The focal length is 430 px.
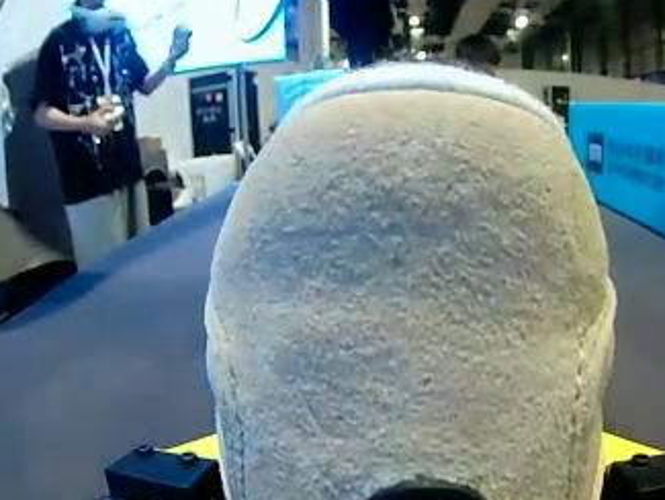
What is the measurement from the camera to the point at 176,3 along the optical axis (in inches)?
64.68

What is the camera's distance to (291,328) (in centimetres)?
6.3

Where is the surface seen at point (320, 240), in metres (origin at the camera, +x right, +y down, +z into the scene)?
(-0.002, -0.001, 0.063)

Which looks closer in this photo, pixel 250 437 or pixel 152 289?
pixel 250 437

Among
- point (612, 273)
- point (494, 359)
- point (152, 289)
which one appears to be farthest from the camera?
point (152, 289)

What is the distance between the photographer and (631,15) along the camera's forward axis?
4.604 m

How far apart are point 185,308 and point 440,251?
0.280m

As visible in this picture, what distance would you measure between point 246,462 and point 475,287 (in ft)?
0.149

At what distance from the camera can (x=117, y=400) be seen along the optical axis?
0.198 metres

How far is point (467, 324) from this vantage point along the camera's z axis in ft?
0.186

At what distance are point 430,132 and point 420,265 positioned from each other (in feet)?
0.065

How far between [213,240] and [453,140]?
455mm

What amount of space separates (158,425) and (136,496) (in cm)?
11.8

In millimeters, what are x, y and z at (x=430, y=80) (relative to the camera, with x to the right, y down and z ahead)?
(15, -27, 64)

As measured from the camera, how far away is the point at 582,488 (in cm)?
5.3

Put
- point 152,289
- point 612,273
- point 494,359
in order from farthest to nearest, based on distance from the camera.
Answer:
point 152,289
point 612,273
point 494,359

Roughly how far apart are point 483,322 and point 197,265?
0.377 metres

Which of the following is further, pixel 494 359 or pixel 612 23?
pixel 612 23

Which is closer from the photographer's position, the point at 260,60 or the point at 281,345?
the point at 281,345

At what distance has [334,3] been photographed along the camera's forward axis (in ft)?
0.677

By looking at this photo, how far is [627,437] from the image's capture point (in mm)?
127

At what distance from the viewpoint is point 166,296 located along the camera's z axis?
1.092 ft

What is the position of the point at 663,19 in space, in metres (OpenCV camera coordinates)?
(4.467, -3.442, 4.111)
